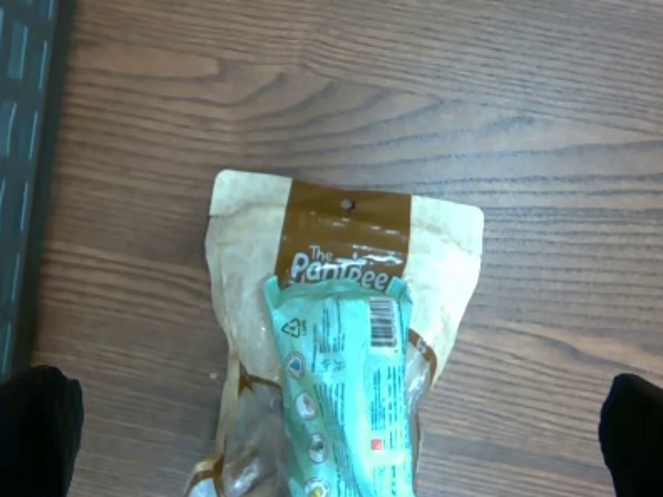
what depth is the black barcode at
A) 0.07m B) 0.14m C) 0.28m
C
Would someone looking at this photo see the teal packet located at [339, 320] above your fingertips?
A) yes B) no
A
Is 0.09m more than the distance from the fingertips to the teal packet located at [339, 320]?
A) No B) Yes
A
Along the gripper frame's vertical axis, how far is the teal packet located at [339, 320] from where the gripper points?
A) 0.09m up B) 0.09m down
B
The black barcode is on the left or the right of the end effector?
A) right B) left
A
